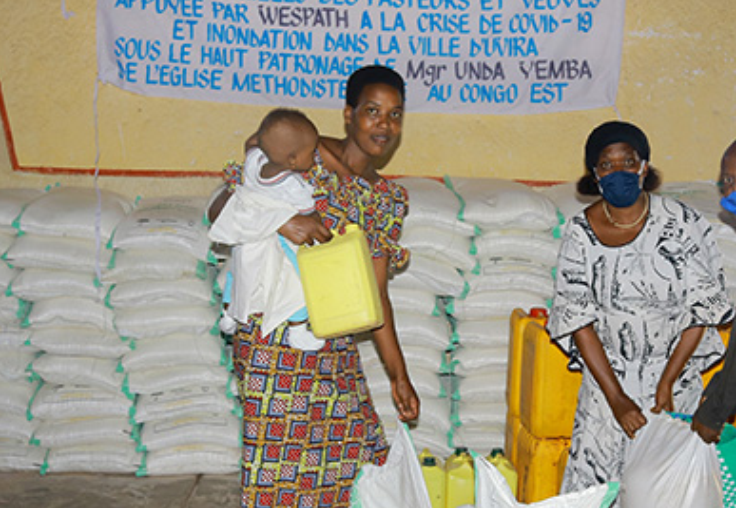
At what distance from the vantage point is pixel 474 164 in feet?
19.3

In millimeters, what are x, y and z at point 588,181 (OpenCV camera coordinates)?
(725, -238, 3546)

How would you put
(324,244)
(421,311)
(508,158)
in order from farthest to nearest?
(508,158)
(421,311)
(324,244)

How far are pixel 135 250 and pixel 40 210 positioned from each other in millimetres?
471

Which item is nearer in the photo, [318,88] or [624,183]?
[624,183]

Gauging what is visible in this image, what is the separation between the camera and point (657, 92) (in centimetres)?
583

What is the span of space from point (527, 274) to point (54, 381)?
223 cm

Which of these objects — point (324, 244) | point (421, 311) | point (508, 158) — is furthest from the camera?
point (508, 158)

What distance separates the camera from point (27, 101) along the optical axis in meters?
5.82

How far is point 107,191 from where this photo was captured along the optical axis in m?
5.77

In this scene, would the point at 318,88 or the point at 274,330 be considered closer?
the point at 274,330

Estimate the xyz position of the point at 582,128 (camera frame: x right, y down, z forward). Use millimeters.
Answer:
(1159, -676, 5827)

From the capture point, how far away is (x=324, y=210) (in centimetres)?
335

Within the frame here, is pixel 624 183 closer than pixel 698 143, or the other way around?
pixel 624 183

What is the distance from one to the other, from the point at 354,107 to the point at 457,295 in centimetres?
174

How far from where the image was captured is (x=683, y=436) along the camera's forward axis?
340 cm

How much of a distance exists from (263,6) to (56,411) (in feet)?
7.47

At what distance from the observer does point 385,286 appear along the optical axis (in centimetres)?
342

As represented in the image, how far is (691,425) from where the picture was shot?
3274 mm

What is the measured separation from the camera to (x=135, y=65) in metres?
5.75

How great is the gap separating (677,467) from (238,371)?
1.43 meters

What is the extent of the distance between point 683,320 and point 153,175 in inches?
128

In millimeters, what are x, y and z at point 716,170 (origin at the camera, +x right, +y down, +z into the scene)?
(1914, -462, 5893)
